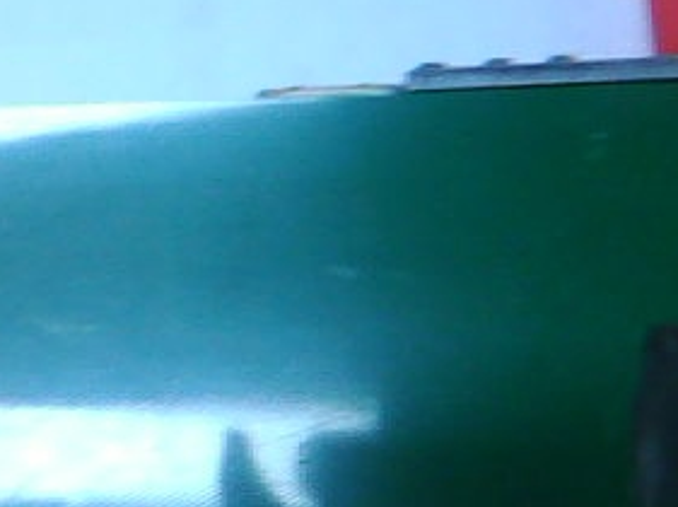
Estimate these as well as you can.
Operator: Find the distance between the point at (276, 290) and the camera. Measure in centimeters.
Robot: 24.3
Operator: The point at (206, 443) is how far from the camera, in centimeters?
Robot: 23.9
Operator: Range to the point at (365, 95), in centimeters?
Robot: 24.8
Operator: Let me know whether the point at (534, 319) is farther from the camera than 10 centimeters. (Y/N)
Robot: Y
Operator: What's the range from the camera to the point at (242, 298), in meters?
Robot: 0.243
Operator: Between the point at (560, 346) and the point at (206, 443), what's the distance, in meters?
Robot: 0.072
